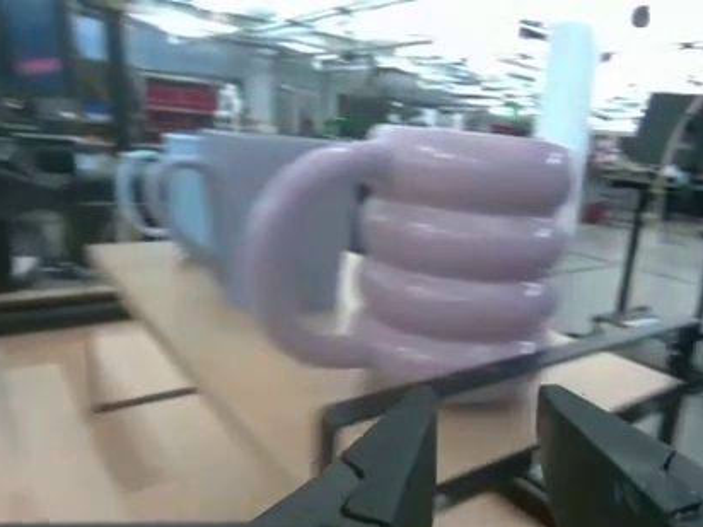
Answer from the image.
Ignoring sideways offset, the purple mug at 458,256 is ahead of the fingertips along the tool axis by 0.104 m.
